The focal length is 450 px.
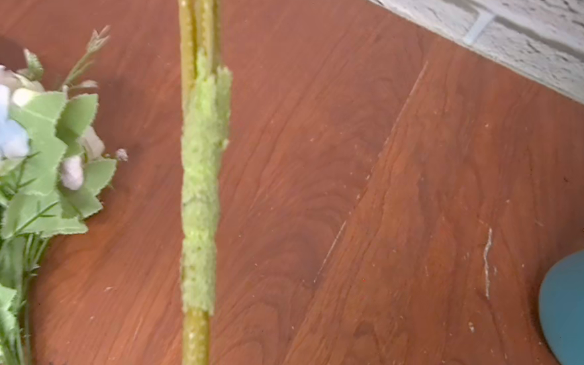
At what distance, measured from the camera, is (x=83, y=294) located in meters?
0.274

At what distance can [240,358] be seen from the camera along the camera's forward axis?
28.4 cm

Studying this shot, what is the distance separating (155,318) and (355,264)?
14.6 cm

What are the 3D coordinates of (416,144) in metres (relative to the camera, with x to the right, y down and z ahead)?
(0.095, -0.027, 0.400)

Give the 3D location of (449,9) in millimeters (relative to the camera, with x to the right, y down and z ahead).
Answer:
(140, -151, 477)

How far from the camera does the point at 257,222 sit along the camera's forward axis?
0.331m

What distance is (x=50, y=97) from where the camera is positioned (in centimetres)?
21.4

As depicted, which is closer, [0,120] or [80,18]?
[0,120]

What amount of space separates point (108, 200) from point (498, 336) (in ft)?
0.939

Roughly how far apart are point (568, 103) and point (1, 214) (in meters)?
0.466

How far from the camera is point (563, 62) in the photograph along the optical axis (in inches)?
18.67

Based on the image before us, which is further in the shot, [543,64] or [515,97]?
[543,64]

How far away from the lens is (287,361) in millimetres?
291

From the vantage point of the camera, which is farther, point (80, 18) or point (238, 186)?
point (80, 18)

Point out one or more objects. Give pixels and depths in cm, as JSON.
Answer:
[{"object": "orange flower stem", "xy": [204, 183], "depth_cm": 8.3}]

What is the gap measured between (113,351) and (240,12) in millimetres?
303

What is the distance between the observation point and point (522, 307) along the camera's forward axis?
0.353 m

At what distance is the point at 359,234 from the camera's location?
34.7 centimetres
